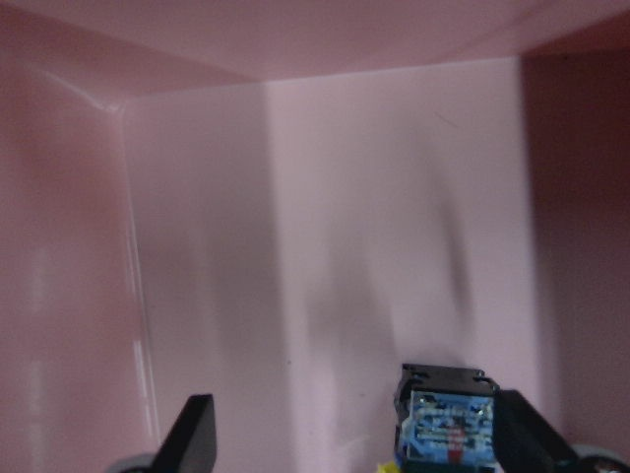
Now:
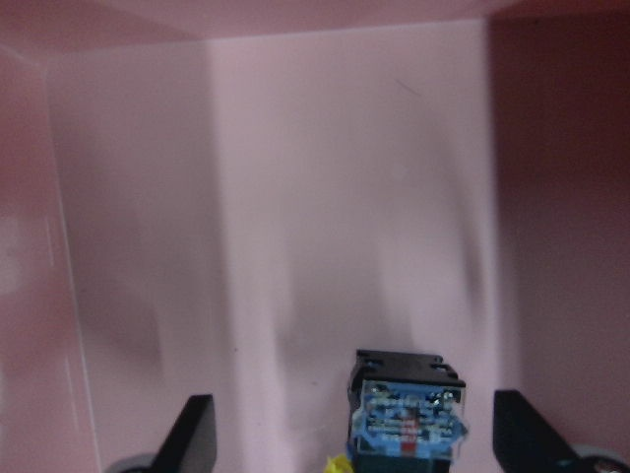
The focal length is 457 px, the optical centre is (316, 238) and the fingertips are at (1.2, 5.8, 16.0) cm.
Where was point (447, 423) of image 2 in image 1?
[491, 432]
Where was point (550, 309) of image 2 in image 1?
[586, 324]
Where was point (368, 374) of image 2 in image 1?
[416, 386]
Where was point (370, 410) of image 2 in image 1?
[418, 419]
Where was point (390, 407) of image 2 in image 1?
[437, 416]
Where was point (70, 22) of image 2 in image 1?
[145, 70]
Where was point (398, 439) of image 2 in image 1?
[445, 446]
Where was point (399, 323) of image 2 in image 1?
[443, 340]
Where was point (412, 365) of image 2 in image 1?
[457, 377]
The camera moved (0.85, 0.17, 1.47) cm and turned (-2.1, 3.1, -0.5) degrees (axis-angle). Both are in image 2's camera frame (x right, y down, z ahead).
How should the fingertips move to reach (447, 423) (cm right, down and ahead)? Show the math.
In image 1: (491, 432)
Lens distortion: small
Corrected for the turn = (491, 432) rotated by (2.1, -3.1, 0.5) degrees = (459, 410)
Parallax in y = 410 - 423 = -13 px
Pixels from centre = 410 - 238 = 172 px
Depth = (focal length * move down - pixels from centre * move ahead) / parallax = (457 * 0.17 - 172 * 1.47) / (-13) = (77.69 - 252.84) / (-13) = -175.15 / (-13) = 13.5 cm
Right of the camera = (x - centre x) * depth / focal length = (447 - 316) * 13.5 / 457 = 3.9 cm
Down from the camera = (y - centre y) * depth / focal length = (423 - 238) * 13.5 / 457 = 5.5 cm
Offset = (right, down, depth) - fingertips = (3.9, 5.5, 13.5) - (1.2, 5.8, 16.0) = (2.7, -0.3, -2.5) cm
If I closed now, would that point be between the fingertips? maybe
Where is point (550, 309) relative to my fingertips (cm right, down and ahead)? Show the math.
In image 1: (586, 324)
Lens distortion: small
Corrected for the turn = (586, 324) rotated by (2.1, -3.1, 0.5) degrees = (551, 307)
Parallax in y = 307 - 309 = -2 px, too small to triangulate
Depth: about 16.8 cm
Right of the camera = (x - centre x) * depth / focal length = (550 - 316) * 16.8 / 457 = 8.6 cm
Down from the camera = (y - centre y) * depth / focal length = (309 - 238) * 16.8 / 457 = 2.6 cm
Offset = (right, down, depth) - fingertips = (8.6, 2.6, 16.8) - (1.2, 5.8, 16.0) = (7.4, -3.2, 0.8) cm
If I closed now, would that point be between the fingertips? no
